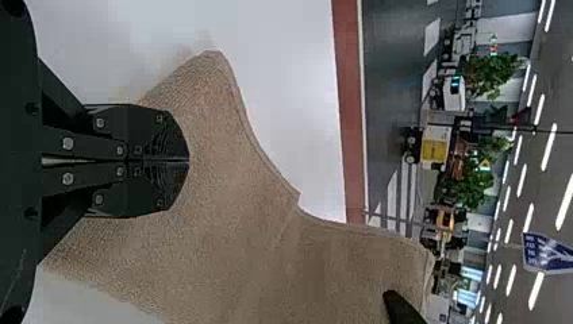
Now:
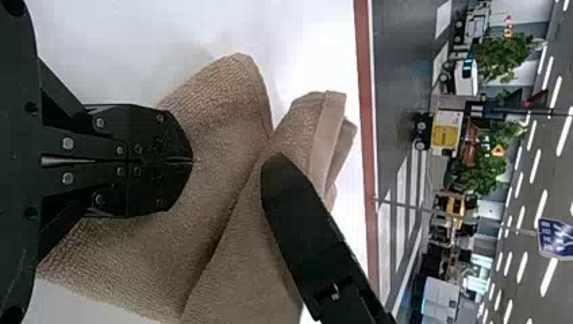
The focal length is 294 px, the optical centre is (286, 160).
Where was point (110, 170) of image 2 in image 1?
on the gripper
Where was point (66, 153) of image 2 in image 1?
on the gripper
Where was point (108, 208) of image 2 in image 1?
on the gripper
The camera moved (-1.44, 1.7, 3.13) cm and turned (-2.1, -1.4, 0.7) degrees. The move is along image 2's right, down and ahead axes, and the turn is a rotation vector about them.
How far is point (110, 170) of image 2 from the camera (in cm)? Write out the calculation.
Match in image 1: it moves with the camera, so can't triangulate
Estimated depth ≈ 13.1 cm
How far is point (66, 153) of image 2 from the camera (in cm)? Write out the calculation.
Match in image 1: it moves with the camera, so can't triangulate
Estimated depth ≈ 10.9 cm
